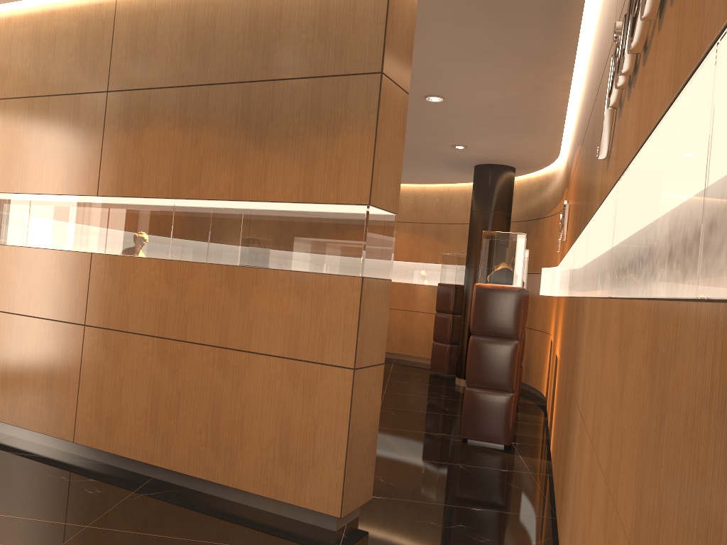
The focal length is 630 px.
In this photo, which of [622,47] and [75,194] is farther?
[75,194]

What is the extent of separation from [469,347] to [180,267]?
2947 mm

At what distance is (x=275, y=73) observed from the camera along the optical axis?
384 cm

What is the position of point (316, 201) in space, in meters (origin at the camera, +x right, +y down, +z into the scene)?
(-0.27, -0.41, 3.66)

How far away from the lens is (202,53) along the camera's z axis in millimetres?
4100

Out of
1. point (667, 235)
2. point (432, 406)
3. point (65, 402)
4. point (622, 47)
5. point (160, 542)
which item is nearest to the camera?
point (667, 235)

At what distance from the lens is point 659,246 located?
1304mm

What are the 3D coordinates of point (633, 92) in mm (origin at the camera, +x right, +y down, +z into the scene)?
(821, -547, 1913)

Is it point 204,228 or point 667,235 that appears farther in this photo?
point 204,228

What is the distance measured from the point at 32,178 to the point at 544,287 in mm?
6761

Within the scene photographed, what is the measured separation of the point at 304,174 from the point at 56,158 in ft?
7.12

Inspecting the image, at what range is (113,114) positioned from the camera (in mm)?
4428

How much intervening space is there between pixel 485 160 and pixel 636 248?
7.71 metres

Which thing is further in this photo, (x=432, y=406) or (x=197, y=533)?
(x=432, y=406)

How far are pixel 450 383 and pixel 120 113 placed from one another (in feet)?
21.4

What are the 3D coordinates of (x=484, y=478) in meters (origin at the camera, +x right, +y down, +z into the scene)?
(0.93, 1.58, 4.83)

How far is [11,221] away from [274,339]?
2589mm

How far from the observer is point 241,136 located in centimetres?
393

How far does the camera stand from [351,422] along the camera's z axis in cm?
351

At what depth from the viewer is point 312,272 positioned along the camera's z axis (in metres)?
3.66

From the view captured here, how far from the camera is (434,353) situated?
10444 millimetres

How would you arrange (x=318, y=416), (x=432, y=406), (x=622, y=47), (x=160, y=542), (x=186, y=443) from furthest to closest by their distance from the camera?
(x=432, y=406)
(x=186, y=443)
(x=318, y=416)
(x=160, y=542)
(x=622, y=47)

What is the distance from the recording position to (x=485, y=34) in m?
4.62
